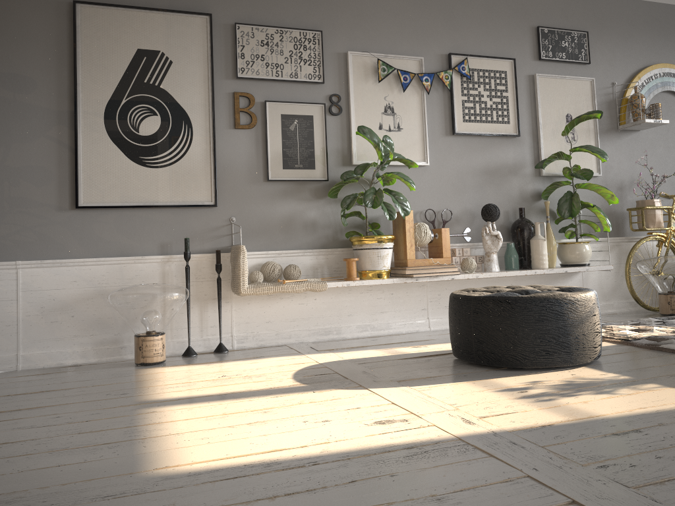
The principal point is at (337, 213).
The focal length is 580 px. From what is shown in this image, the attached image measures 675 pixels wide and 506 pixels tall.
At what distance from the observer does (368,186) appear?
4025 millimetres

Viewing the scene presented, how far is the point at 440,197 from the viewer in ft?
13.8

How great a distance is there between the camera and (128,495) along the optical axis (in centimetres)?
143

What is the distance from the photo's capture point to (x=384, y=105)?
409cm

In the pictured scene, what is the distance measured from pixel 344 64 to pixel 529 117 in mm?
1550

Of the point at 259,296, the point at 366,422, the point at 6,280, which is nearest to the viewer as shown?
the point at 366,422

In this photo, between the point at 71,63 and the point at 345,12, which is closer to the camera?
the point at 71,63

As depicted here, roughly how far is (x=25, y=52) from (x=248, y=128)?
135 centimetres

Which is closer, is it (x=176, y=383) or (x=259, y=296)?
(x=176, y=383)

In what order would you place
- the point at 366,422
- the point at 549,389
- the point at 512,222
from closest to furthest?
the point at 366,422, the point at 549,389, the point at 512,222

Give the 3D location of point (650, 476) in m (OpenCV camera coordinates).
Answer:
(0.75, 0.63, 1.40)

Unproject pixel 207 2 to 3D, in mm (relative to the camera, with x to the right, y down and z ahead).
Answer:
(-836, -1350, 3743)

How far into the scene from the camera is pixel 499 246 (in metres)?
4.08

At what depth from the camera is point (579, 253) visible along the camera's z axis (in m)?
4.23

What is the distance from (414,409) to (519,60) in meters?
3.30

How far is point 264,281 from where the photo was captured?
3.73 metres

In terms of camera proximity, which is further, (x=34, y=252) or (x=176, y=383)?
(x=34, y=252)

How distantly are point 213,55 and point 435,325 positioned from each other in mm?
2359

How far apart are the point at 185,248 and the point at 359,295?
1.21m

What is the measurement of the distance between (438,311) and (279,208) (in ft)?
4.45

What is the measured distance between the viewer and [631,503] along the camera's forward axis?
126cm

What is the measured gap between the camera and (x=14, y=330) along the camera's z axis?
324 centimetres

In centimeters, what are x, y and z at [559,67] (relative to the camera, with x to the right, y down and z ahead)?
(178, -116, 466)
